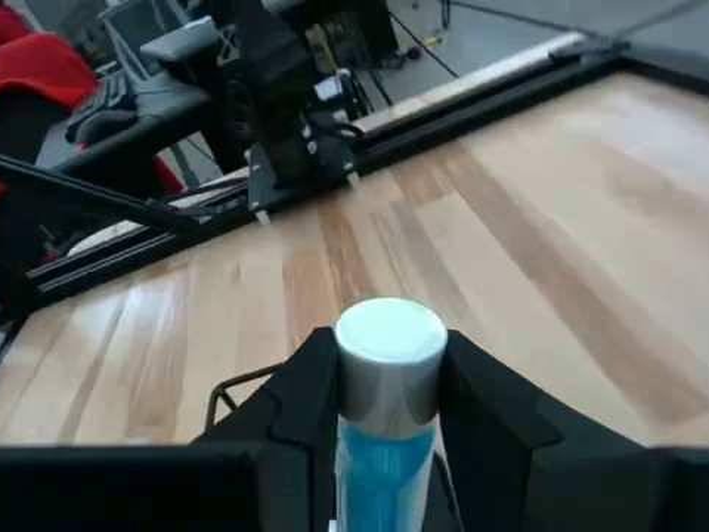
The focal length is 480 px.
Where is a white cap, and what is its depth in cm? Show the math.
Location: (389, 330)
Edge pixels: (390, 299), (390, 438)
Size in pixels = 438 - 299 = 139 px
Actual size ~ 2.8 cm
Depth = focal length * actual size / size in pixels = 480 * 2.8 / 139 = 9.7 cm
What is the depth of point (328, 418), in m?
0.078
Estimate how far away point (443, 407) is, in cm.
9.3
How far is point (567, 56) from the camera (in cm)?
54.1
